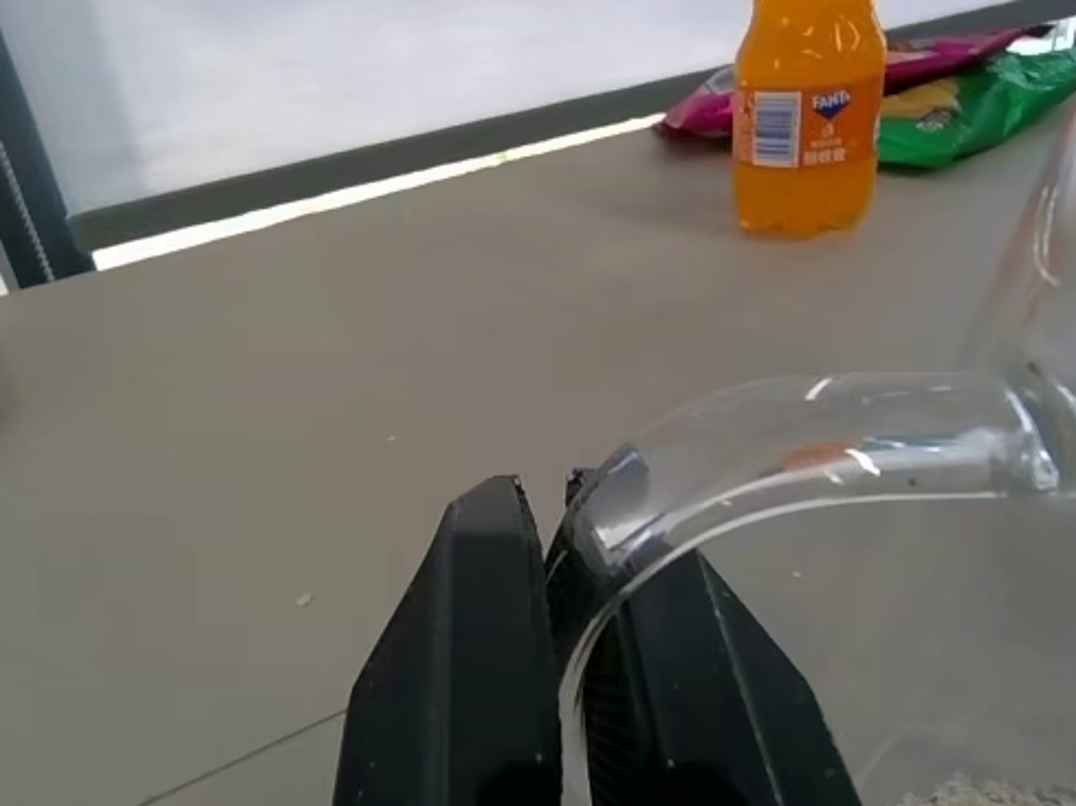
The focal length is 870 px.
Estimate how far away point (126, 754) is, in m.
0.184
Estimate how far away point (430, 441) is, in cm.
27.8
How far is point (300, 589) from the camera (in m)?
0.222
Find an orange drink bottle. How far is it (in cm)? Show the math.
Position in the image: (813, 58)
Edge pixels: (737, 69), (884, 78)
Size in pixels = sqrt((884 - 737)^2 + (78 - 69)^2) = 147 px
Real size: about 6.1 cm
Depth = focal length * real size / size in pixels = 870 * 6.1 / 147 = 36.1 cm
